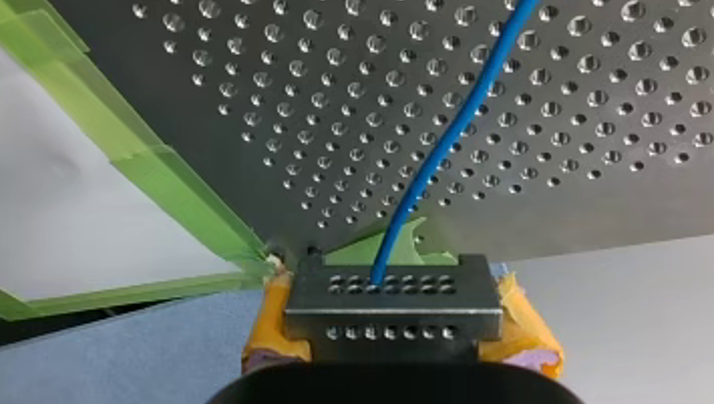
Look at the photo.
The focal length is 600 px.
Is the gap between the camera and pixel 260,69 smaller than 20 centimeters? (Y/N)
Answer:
N
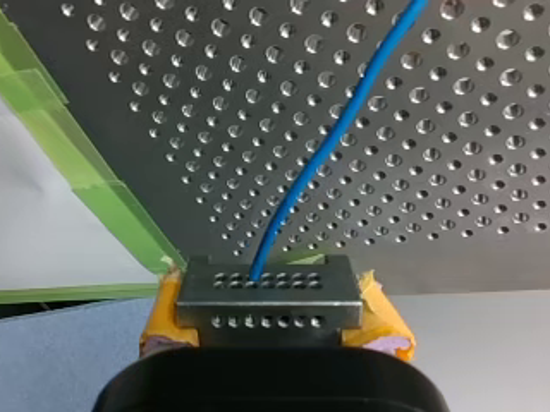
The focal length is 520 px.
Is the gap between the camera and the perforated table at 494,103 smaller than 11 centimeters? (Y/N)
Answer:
N
